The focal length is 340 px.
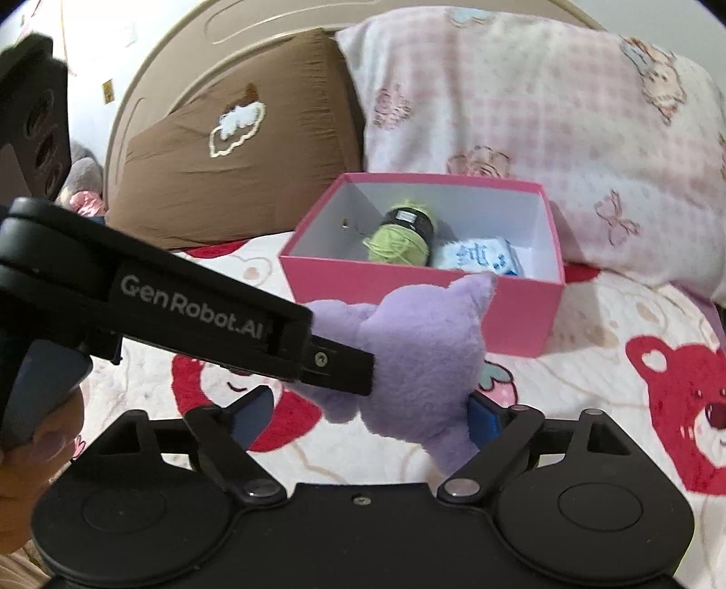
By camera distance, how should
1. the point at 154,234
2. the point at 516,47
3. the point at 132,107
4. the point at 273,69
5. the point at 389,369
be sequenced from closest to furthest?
1. the point at 389,369
2. the point at 516,47
3. the point at 273,69
4. the point at 154,234
5. the point at 132,107

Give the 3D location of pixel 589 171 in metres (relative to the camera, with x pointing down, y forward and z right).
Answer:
(-0.198, 0.359, 0.315)

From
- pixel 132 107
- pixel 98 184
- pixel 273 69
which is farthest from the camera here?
pixel 98 184

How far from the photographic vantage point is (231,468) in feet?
0.200

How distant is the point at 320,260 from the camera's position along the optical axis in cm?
32.5

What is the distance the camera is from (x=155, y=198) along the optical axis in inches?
22.73

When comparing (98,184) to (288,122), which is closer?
(288,122)

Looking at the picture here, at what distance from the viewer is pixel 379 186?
460 millimetres

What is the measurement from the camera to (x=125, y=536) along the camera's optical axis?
0.036 meters

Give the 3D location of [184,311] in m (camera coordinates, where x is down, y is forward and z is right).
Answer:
(-0.001, 0.067, -0.039)

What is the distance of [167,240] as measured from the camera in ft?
1.937

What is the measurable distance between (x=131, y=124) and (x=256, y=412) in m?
1.039

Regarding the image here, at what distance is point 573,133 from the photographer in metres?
0.345

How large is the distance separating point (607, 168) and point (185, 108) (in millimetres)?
832

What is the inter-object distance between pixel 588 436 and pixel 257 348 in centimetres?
9.1

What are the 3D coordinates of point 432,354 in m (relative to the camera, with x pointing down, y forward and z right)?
(0.016, 0.133, 0.028)

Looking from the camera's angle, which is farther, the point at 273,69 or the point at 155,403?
the point at 273,69

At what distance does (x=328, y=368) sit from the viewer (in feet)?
0.374

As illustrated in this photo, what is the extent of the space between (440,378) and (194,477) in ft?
0.326

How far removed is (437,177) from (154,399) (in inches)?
18.41

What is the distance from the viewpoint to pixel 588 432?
0.070 m

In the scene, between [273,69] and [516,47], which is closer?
[516,47]

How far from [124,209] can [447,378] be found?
2.574 ft
